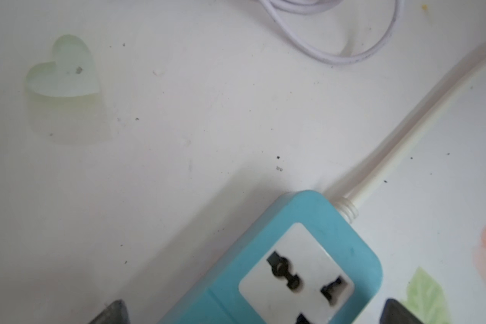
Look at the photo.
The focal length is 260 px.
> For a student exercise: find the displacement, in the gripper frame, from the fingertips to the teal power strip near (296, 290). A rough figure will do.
15mm to the right, 2mm up, 9mm forward
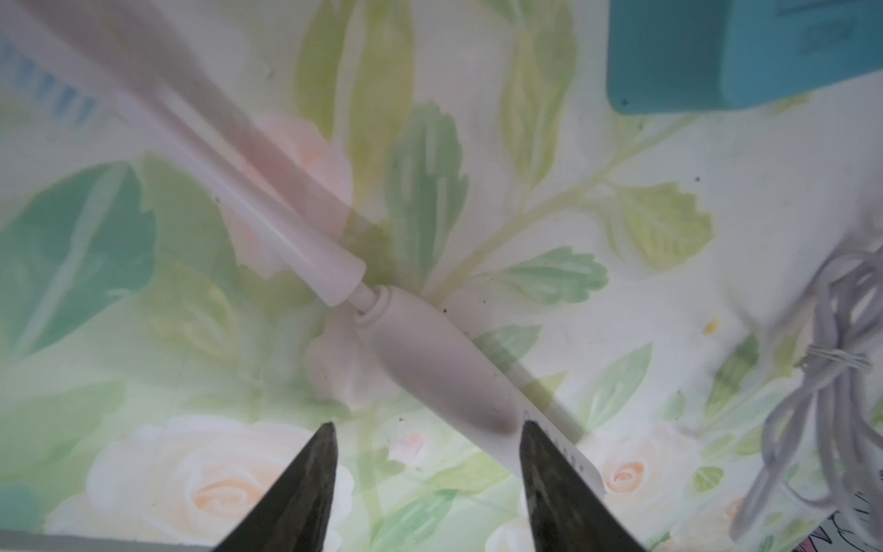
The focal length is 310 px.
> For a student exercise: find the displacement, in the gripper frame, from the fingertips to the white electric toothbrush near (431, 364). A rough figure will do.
0mm to the left, 27mm up, 3mm forward
